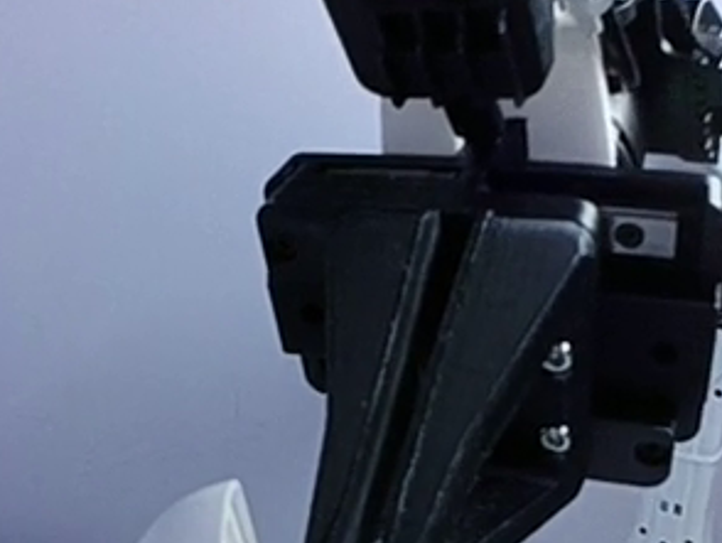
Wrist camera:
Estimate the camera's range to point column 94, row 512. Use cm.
Around 77.7 centimeters
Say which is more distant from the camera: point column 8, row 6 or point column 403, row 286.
Point column 8, row 6
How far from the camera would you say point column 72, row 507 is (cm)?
Around 77.6 centimeters
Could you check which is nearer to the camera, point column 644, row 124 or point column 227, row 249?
Point column 644, row 124
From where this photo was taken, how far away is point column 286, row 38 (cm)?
Around 75.8 centimeters
